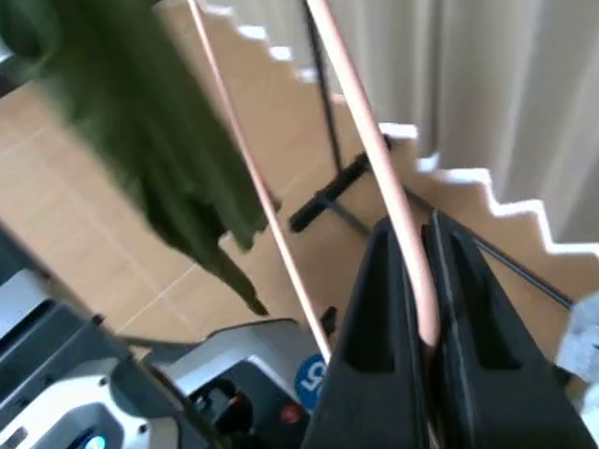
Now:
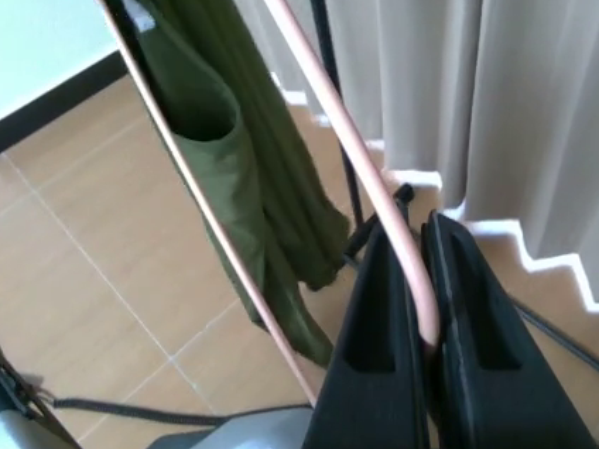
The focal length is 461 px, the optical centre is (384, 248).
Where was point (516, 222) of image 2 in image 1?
[485, 171]
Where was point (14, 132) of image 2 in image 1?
[2, 84]
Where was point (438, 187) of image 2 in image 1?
[414, 138]
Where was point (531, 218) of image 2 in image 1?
[499, 165]
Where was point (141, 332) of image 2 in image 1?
[132, 271]
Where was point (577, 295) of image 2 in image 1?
[539, 237]
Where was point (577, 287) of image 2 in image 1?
[539, 230]
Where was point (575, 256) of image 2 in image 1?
[538, 202]
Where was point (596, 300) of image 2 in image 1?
[554, 241]
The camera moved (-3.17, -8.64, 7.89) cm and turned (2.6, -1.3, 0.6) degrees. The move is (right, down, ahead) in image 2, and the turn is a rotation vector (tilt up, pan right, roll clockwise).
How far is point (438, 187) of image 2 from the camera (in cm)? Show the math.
Same point in image 1: (414, 138)
Lens distortion: small
With the camera's turn undone = (414, 138) rotated by (-2.6, 1.3, -0.6) degrees = (423, 159)
Shift in y = 159 - 187 = -28 px
Pixels from centre = 159 - 248 = -89 px
Depth = (focal length * move down - pixels from centre * move ahead) / shift = (461 * (-8.64) - (-89) * 7.89) / (-28) = (-3983.04 - (-702.21)) / (-28) = -3280.83 / (-28) = 117.2 cm
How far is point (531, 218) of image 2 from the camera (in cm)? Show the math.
Same point in image 1: (499, 165)
Lens distortion: small
With the camera's turn undone = (499, 165) rotated by (-2.6, 1.3, -0.6) degrees = (509, 185)
Shift in y = 185 - 218 = -33 px
Pixels from centre = 185 - 248 = -63 px
Depth = (focal length * move down - pixels from centre * move ahead) / shift = (461 * (-8.64) - (-63) * 7.89) / (-33) = (-3983.04 - (-497.07)) / (-33) = -3485.97 / (-33) = 105.6 cm
